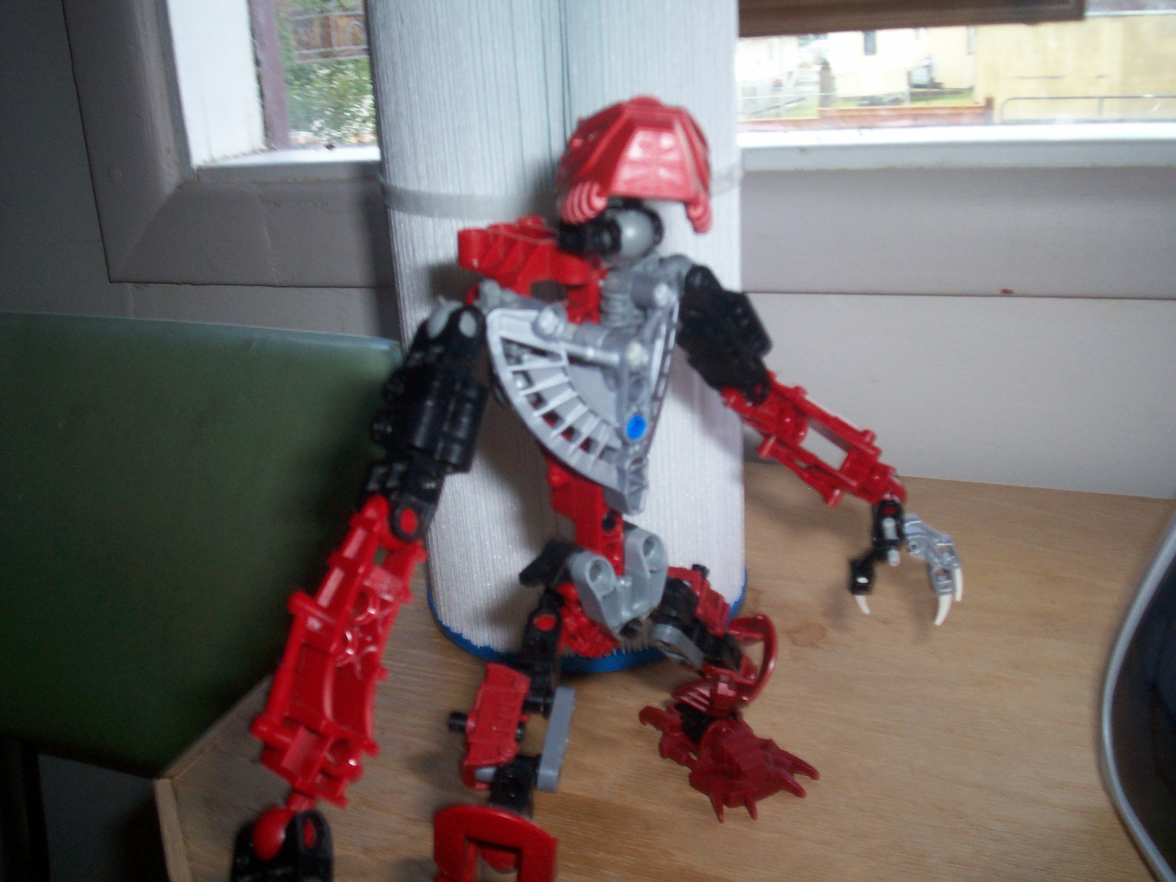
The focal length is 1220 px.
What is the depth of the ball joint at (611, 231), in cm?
34.2
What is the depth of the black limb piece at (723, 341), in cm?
38.0
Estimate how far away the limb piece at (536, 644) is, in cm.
34.5
